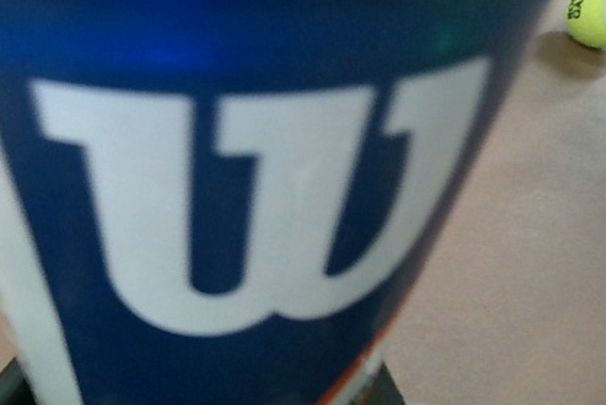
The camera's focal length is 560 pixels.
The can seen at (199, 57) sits 0.12 meters from the gripper's fingertips.
